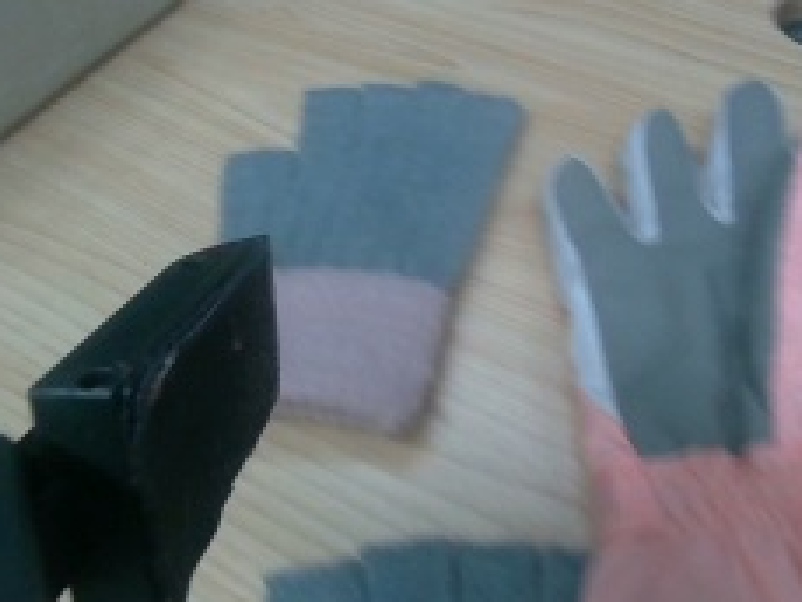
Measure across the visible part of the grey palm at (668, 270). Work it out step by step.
Real size ~ 6.3 cm
Endpoints: (559, 278), (775, 263)
Size in pixels = sqrt((775 - 559)**2 + (278 - 263)**2) = 217 px
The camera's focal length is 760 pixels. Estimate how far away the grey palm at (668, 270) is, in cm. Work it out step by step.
Depth = focal length * real size / size in pixels = 760 * 6.3 / 217 = 22.1 cm
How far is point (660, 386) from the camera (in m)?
0.201
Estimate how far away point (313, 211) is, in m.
0.280
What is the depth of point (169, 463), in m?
0.068
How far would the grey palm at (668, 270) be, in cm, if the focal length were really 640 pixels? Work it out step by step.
Depth = focal length * real size / size in pixels = 640 * 6.3 / 217 = 18.6 cm
